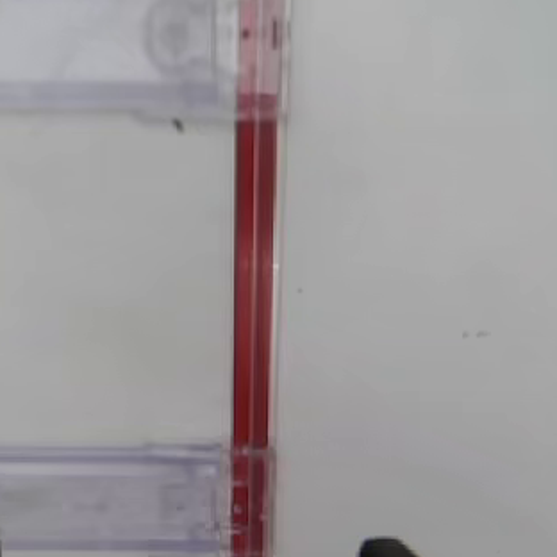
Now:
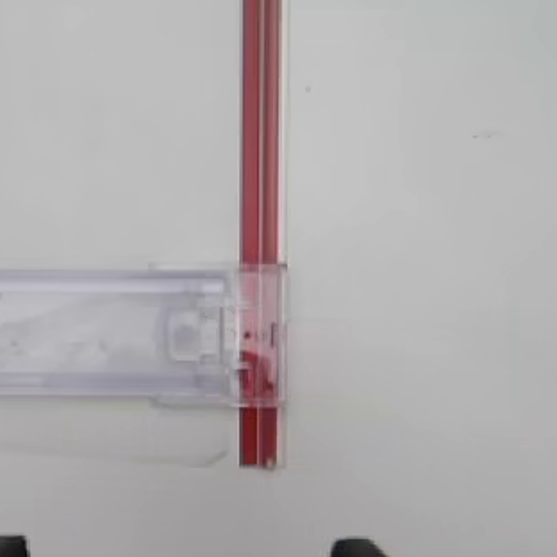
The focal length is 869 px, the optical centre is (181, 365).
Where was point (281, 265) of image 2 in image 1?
[271, 449]
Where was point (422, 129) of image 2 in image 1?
[410, 328]
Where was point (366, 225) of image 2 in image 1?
[352, 412]
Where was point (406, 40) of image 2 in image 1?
[398, 246]
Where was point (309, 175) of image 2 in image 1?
[298, 368]
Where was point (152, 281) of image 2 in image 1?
[147, 457]
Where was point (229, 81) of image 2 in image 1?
[219, 283]
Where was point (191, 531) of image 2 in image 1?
out of view
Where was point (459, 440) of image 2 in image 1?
out of view
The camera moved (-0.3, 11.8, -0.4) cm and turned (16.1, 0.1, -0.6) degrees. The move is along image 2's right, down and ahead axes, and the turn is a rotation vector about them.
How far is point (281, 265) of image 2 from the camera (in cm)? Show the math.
Same point in image 1: (271, 449)
Lens distortion: small
Without the rotation = (271, 449) rotated by (-16.1, -0.1, 0.6) degrees = (273, 710)
Shift in y = 710 - 265 = 445 px
Pixels from centre = 710 - 365 = 345 px
Depth = (focal length · move down - pixels from centre · move ahead) / shift = (869 · 11.8 - 345 · (-0.4)) / 445 = (10254.2 - (-138)) / 445 = 10392.2 / 445 = 23.4 cm
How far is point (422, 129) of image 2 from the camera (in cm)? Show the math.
Same point in image 1: (410, 328)
Lens distortion: small
Without the rotation = (410, 328) rotated by (-16.1, -0.1, 0.6) degrees = (414, 579)
Shift in y = 579 - 129 = 450 px
Pixels from centre = 579 - 365 = 214 px
Depth = (focal length · move down - pixels from centre · move ahead) / shift = (869 · 11.8 - 214 · (-0.4)) / 450 = (10254.2 - (-85.6)) / 450 = 10339.8 / 450 = 23.0 cm
